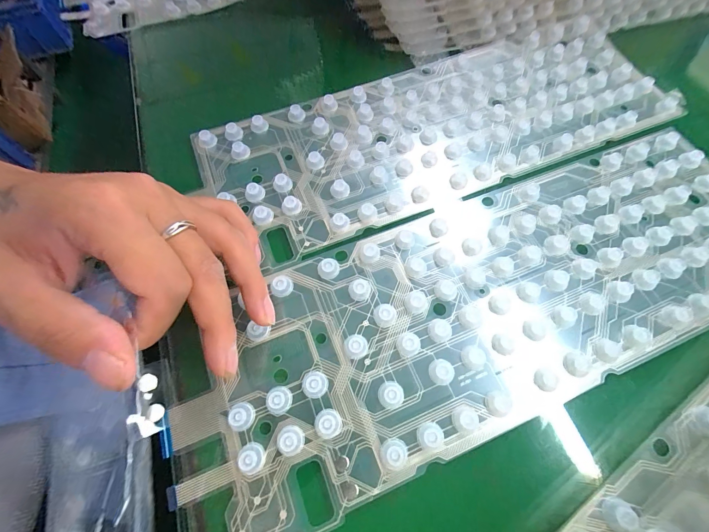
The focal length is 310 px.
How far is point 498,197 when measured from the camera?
0.20m

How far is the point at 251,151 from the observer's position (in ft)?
0.70

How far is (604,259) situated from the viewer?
181 millimetres

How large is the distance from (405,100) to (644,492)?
0.26 m

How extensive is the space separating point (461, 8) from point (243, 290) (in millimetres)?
265

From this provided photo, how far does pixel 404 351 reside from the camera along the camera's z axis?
0.527 ft

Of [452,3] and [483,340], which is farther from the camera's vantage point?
[452,3]

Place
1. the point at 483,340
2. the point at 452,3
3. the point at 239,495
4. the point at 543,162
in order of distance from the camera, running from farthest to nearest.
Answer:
the point at 452,3, the point at 543,162, the point at 483,340, the point at 239,495

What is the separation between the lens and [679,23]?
28.3 centimetres

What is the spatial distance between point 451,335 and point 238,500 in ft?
0.41

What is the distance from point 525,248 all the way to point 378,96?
0.15m

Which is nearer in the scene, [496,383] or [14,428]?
[496,383]

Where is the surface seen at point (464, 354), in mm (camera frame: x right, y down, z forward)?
(56, 46, 159)

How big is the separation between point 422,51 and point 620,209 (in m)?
0.18

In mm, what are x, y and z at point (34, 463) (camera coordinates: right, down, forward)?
(-191, 118, 185)

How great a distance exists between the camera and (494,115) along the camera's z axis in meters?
0.23

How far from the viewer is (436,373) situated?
15.3 centimetres

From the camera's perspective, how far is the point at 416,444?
14.5 cm

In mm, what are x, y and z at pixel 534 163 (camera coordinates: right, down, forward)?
(121, -69, 209)

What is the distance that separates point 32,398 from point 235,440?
0.391 feet

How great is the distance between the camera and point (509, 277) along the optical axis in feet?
0.58

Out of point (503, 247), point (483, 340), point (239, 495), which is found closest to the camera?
point (239, 495)

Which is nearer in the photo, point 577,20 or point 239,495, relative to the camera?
point 239,495
